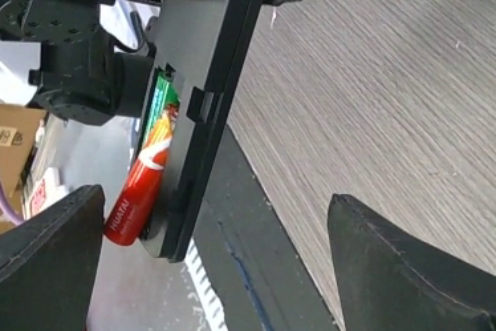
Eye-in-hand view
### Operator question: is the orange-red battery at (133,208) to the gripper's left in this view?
yes

